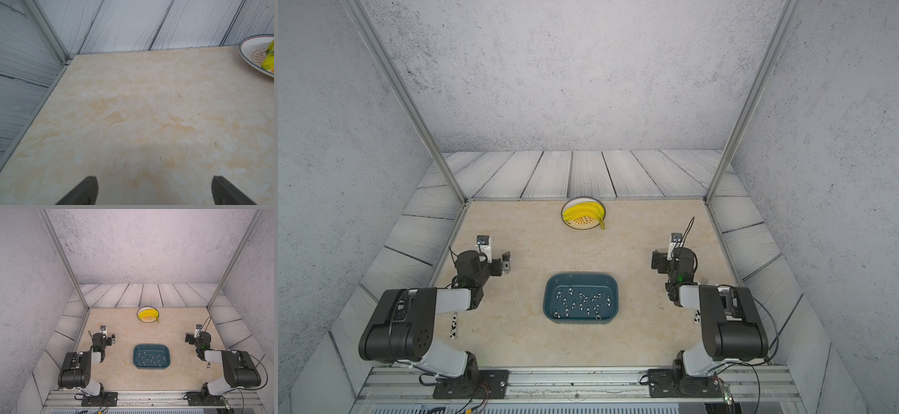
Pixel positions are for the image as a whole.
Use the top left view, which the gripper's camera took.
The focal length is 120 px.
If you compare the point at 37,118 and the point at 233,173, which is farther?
the point at 37,118

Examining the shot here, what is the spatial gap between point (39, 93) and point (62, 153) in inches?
9.52

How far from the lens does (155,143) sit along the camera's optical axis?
0.186 meters

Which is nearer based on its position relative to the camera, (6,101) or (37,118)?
(37,118)

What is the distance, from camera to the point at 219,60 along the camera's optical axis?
300mm

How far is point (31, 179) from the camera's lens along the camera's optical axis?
180 millimetres

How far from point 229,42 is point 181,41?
148mm

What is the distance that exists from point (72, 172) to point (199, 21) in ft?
1.450

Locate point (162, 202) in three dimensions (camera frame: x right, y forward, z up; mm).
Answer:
(31, 139, -112)

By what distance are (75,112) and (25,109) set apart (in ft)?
0.600

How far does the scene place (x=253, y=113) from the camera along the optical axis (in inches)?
7.63

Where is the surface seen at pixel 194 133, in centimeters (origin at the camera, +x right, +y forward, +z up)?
(9.4, 18.7, -4.7)

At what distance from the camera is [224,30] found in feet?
1.132

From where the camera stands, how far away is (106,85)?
0.947 ft

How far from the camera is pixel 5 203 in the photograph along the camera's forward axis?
16.6 cm

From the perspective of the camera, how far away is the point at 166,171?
0.522 ft

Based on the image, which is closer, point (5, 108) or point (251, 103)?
point (251, 103)

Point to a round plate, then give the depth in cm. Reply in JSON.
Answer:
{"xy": [246, 56], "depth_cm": 27.1}
